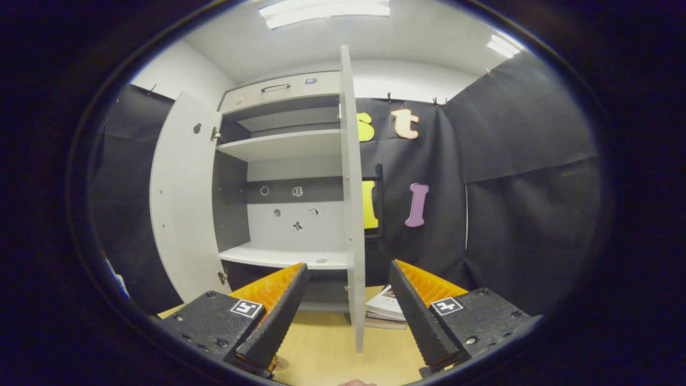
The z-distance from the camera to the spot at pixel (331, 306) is 53 centimeters.
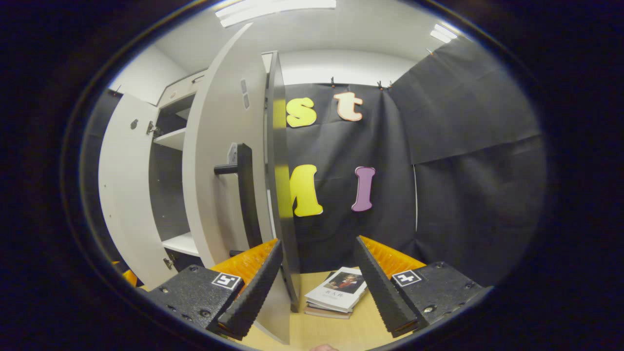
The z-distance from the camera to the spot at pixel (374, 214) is 82 centimeters.
